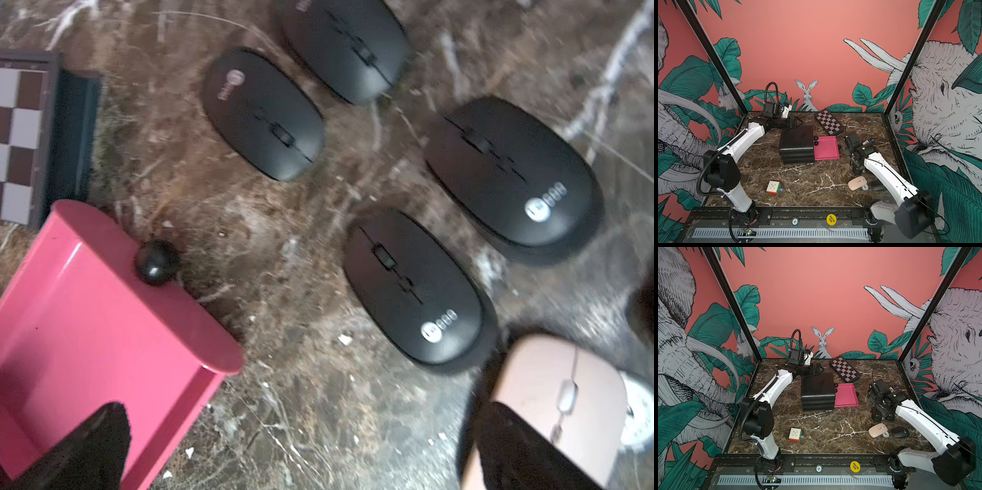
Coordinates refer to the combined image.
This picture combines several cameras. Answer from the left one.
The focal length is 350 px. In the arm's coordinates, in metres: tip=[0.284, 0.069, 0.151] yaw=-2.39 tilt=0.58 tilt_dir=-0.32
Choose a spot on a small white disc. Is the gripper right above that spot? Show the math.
Small white disc: pixel (640, 416)
Going straight down, the gripper lands at: (366, 311)
Gap right in the picture ≈ 0.147 m
Gap up in the picture ≈ -0.043 m
Picture right, in the arm's axes = (cos(yaw), sin(yaw)) = (cos(-2.39), sin(-2.39)) = (-0.731, -0.683)
Picture up, in the arm's axes = (-sin(yaw), cos(yaw)) = (0.683, -0.731)
Move = gap right × picture right + gap up × picture up = 0.147 × (-0.731, -0.683) + (-0.043) × (0.683, -0.731) = (-0.137, -0.069) m
Target = tip + move = (0.284, 0.069) + (-0.137, -0.069) = (0.147, 0.000) m
Length of the move = √((-0.137)² + (-0.069)²) = 0.153 m
Lined up (within 0.02 m)? 0.153 ≥ 0.02, so no
